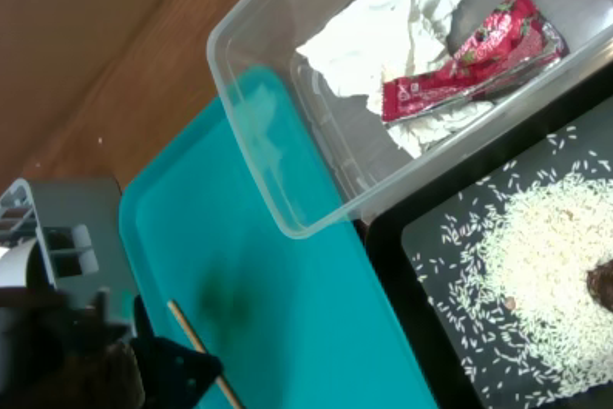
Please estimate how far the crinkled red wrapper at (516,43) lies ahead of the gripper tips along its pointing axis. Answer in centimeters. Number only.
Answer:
29.0
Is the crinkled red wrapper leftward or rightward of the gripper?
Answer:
right
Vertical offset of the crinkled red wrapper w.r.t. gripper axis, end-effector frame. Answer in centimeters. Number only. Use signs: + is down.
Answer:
-1.7
